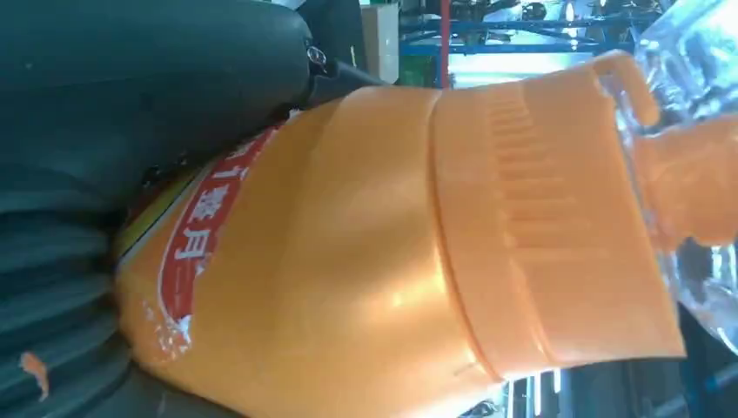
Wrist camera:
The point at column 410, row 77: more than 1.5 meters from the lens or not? yes
